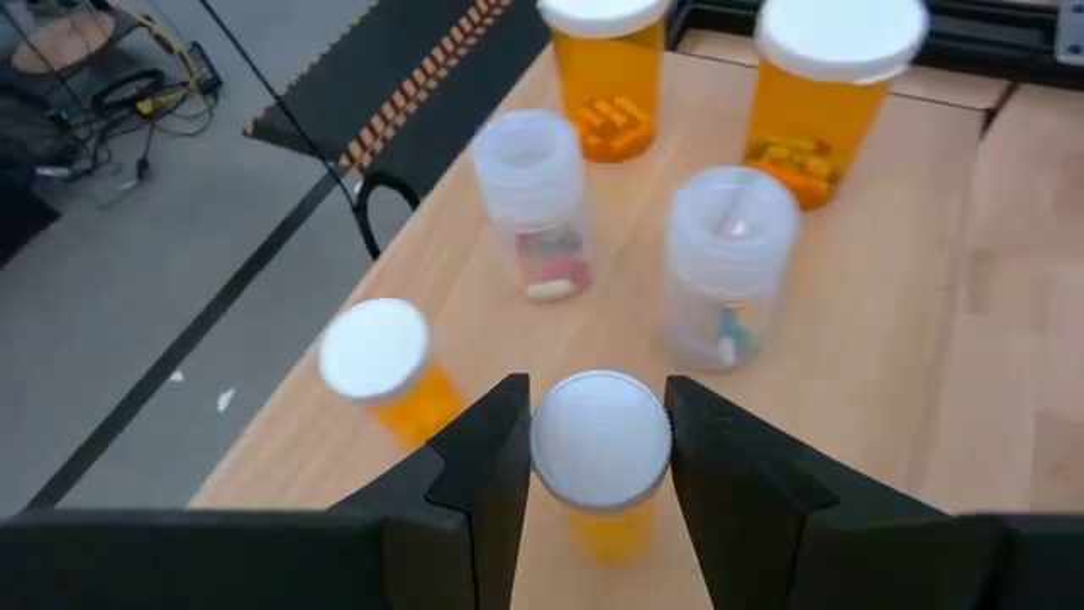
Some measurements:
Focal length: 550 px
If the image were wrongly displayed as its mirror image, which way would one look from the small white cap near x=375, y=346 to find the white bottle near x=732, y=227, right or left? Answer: left
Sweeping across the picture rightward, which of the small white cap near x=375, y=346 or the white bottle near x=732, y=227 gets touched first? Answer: the small white cap
